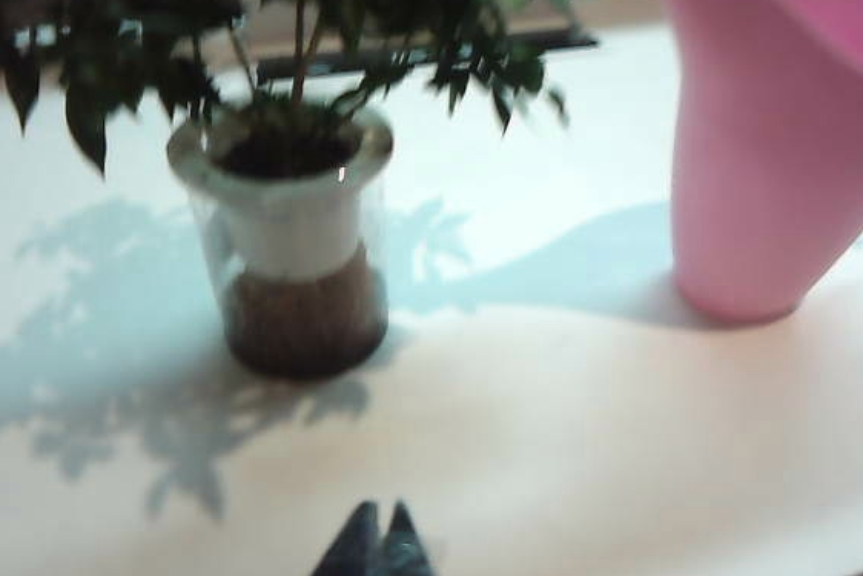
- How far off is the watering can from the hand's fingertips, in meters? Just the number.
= 0.32
